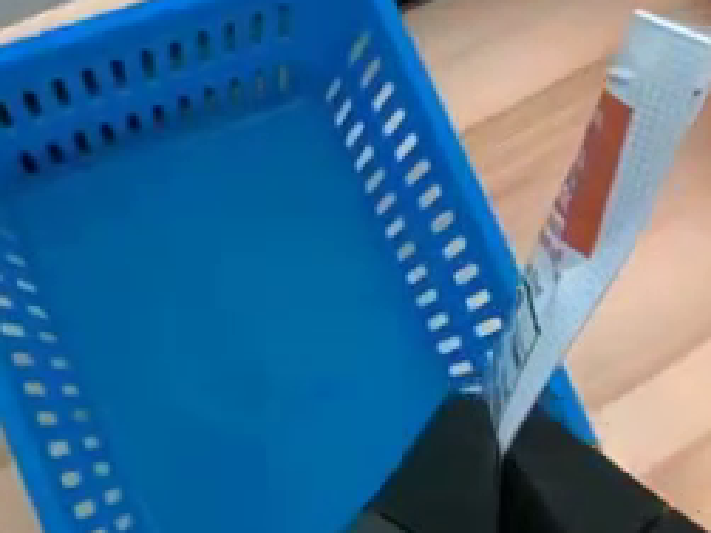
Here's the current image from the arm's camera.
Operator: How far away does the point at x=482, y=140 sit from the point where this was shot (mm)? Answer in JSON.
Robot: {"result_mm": 274}
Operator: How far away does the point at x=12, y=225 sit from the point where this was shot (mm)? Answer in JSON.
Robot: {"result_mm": 240}
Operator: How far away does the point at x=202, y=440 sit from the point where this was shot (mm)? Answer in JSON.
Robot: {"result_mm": 241}
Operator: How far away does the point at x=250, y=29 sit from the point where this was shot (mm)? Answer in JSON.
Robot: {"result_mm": 225}
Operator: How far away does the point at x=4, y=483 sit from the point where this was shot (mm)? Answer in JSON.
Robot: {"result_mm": 235}
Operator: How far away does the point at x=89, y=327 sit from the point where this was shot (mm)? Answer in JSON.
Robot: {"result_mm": 242}
